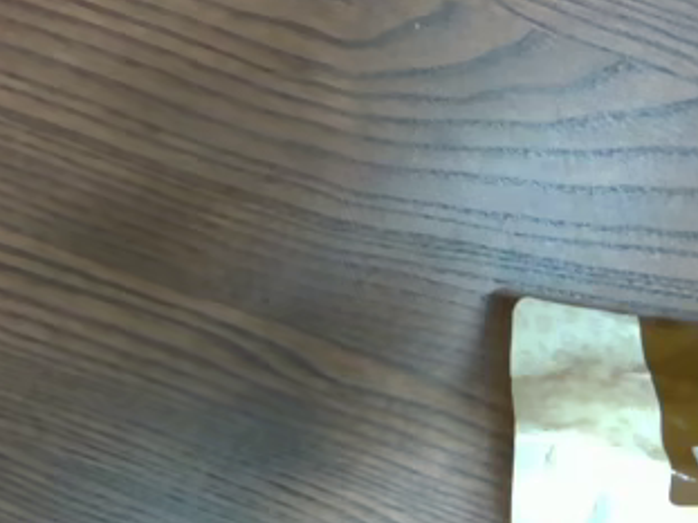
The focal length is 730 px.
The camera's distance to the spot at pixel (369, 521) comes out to 26.3 cm.
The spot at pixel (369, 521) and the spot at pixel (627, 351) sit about 11.0 cm from each other.
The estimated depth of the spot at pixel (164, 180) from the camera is 25.2 cm.
